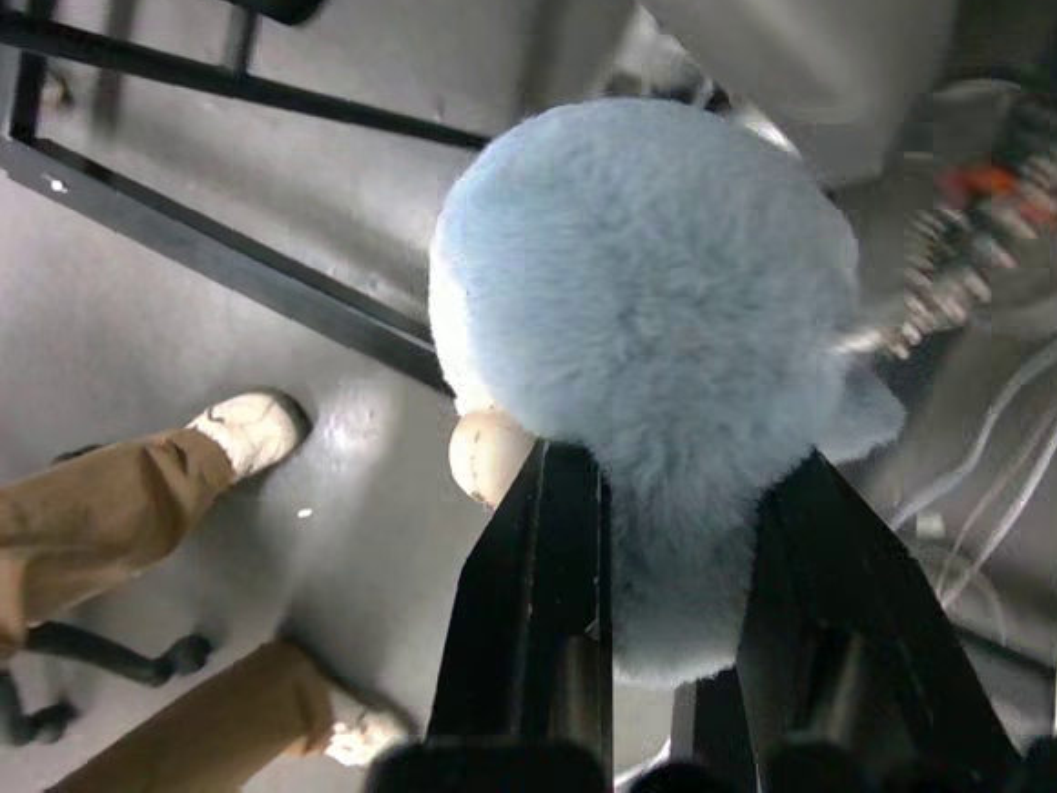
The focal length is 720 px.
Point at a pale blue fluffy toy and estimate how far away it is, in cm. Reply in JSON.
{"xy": [646, 310], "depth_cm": 7.6}
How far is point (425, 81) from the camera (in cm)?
78.6
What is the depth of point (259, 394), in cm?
87.6
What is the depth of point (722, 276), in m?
0.08
